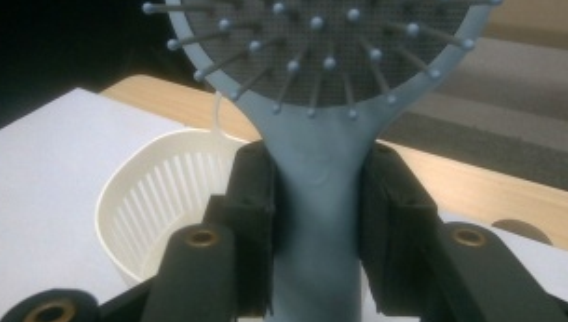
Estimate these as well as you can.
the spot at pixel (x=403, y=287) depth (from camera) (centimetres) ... 7.9
